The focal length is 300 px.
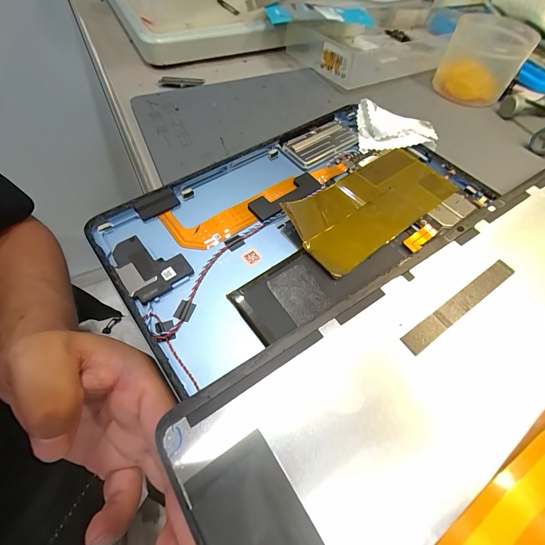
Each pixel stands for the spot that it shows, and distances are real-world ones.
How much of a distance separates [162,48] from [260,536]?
14.13 inches

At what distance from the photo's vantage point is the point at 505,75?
0.824 ft

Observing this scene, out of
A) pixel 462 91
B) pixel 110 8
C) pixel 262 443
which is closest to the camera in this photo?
pixel 262 443

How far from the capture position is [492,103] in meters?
0.27

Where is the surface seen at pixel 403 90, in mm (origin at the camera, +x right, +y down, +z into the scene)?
(127, -176, 285)

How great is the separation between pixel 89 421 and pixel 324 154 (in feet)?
0.71

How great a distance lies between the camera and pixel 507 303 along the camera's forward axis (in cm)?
15.0

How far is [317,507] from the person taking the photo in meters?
0.10

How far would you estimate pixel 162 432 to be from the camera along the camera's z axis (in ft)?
0.36

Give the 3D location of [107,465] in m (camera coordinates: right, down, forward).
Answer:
(-0.086, 0.101, 0.154)

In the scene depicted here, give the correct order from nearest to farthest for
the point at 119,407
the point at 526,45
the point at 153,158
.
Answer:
the point at 119,407 → the point at 153,158 → the point at 526,45

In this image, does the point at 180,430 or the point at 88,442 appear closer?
the point at 180,430

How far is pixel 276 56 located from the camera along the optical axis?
0.32 meters

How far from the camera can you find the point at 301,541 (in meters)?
0.09

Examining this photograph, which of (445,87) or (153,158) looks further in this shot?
(445,87)

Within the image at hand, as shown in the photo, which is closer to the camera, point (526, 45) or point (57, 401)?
point (57, 401)

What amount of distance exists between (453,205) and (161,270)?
182 mm

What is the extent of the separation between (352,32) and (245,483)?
0.41 meters

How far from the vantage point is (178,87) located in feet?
0.87

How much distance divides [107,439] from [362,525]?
0.13 metres

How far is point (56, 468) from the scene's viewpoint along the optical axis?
0.859ft

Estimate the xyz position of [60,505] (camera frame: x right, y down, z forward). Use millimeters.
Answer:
(-188, 206, 262)

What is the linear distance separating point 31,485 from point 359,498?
29.2 centimetres
